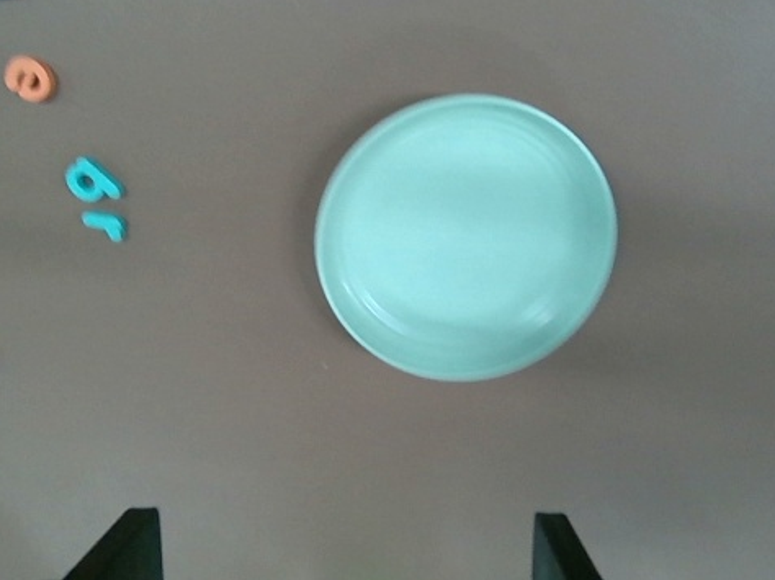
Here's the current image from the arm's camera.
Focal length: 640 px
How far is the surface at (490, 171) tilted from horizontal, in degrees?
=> 3
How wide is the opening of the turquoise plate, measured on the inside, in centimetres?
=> 19
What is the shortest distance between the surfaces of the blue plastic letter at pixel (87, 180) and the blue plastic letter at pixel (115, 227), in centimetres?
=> 1
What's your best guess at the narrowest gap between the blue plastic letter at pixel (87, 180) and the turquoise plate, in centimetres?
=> 13
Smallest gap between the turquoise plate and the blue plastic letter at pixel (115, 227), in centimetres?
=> 13
